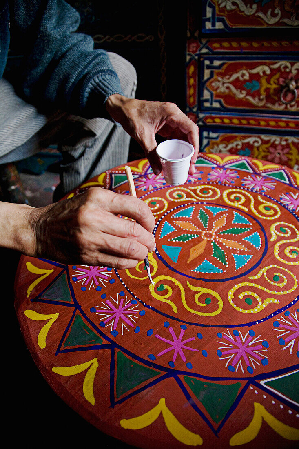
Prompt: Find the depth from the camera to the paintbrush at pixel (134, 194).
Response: 50.6 centimetres

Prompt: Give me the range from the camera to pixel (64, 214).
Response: 47.6 centimetres

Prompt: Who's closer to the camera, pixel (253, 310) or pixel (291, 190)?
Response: pixel (253, 310)

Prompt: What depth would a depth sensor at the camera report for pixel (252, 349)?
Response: 46.4 centimetres

